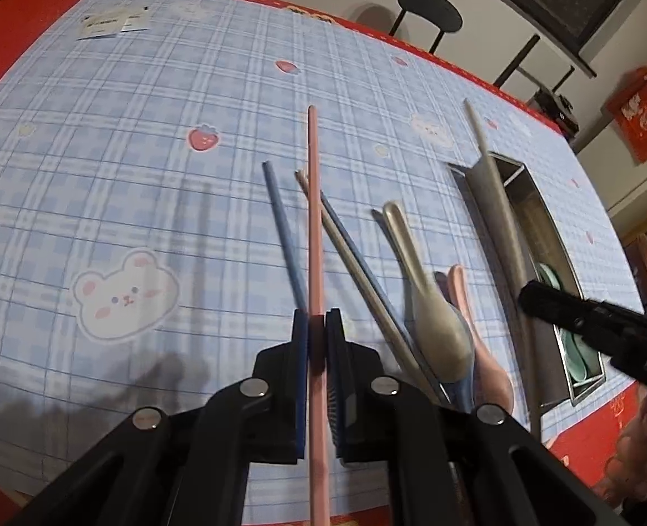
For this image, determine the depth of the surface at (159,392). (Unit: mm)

Close to 162 millimetres.

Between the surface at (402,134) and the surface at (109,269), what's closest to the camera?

I'd say the surface at (109,269).

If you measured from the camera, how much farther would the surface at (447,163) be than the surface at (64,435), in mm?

Approximately 238 millimetres.

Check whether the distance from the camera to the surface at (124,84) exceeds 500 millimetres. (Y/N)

N

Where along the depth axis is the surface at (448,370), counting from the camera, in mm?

The depth is 222 millimetres.

